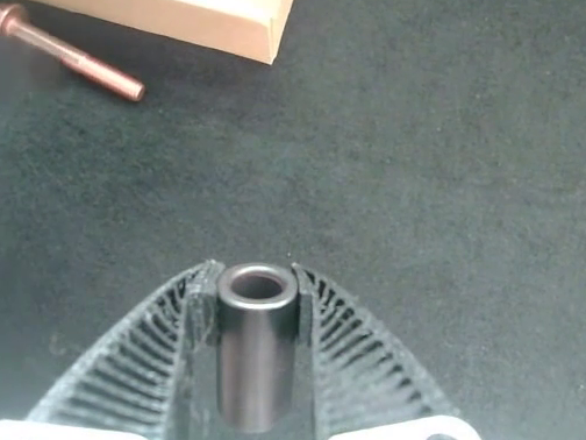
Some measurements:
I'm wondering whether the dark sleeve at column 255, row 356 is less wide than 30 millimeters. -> yes
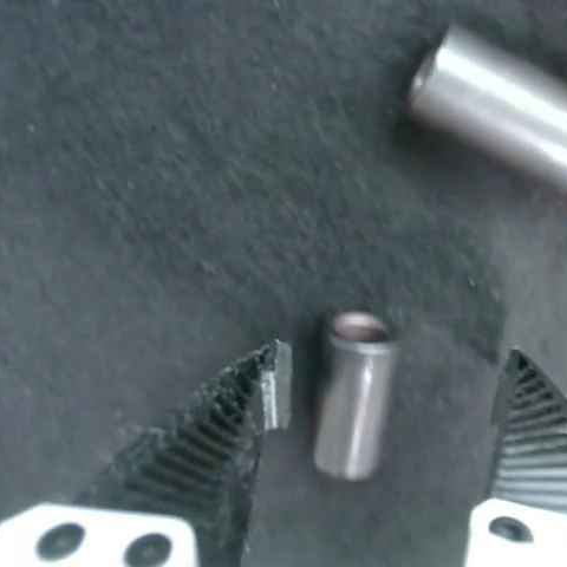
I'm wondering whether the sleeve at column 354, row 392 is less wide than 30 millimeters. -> yes
